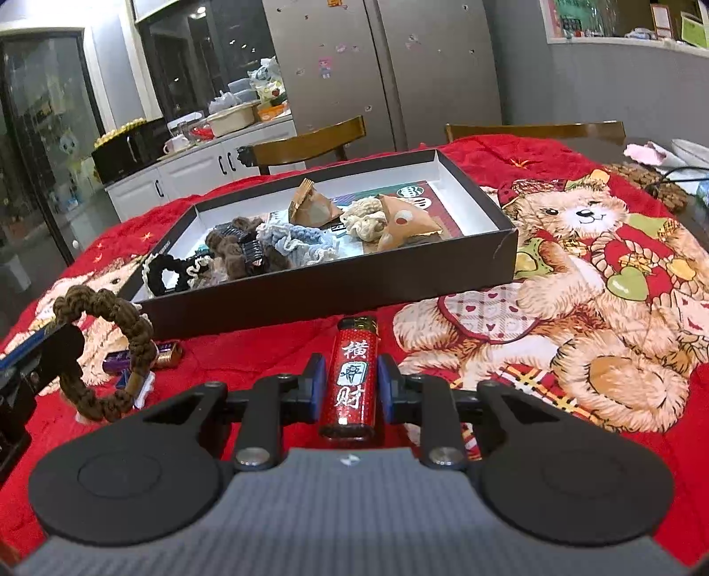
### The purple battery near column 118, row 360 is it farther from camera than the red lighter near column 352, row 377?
Yes

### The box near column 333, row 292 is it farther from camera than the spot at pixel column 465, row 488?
Yes

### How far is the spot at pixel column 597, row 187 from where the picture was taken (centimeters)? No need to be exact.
28

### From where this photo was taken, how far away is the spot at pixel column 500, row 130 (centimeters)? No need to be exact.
64

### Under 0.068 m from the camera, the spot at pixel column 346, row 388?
No

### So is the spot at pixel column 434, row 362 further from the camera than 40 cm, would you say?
No

